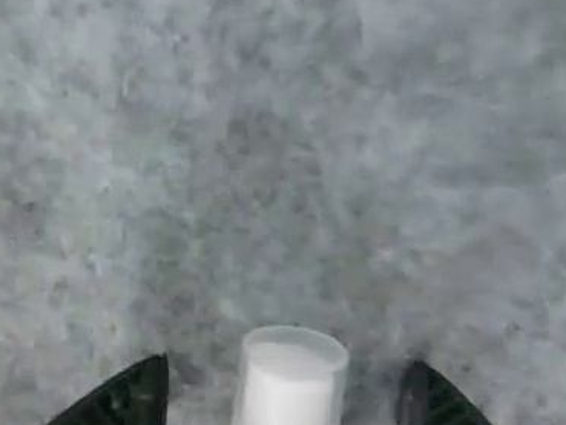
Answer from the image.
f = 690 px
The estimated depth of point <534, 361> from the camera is 0.12 m.
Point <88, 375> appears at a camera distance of 0.12 m.
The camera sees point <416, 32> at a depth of 0.11 m.
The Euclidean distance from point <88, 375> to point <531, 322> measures 0.08 m.
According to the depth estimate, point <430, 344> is 0.12 m from the camera.
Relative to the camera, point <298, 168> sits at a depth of 0.11 m.
